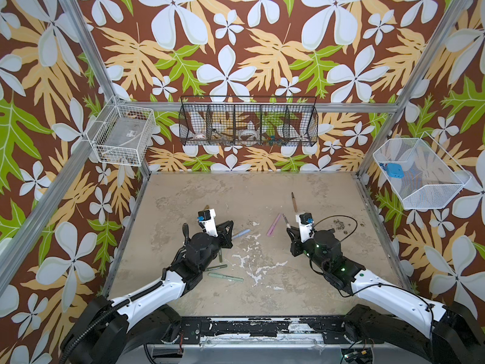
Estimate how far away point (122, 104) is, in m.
0.93
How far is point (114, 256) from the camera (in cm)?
96.8
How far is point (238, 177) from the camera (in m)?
1.21
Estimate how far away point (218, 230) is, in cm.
72.6
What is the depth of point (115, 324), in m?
0.42
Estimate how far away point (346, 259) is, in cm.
64.6
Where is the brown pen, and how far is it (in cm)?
(294, 203), 109.6 cm
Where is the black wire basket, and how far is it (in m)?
(235, 120), 0.984 m
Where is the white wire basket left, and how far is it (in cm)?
(123, 135), 87.7 cm
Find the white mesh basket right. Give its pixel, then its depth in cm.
(424, 177), 82.2 cm
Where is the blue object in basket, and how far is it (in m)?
(393, 170), 0.875 m
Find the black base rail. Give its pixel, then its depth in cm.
(330, 329), 75.9 cm
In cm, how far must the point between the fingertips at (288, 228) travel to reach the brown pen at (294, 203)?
29.8
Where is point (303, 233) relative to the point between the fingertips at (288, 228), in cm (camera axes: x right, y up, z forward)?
2.8, 0.1, -10.7
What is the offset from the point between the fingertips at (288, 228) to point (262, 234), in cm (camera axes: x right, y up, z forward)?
-7.8, -5.0, 16.5
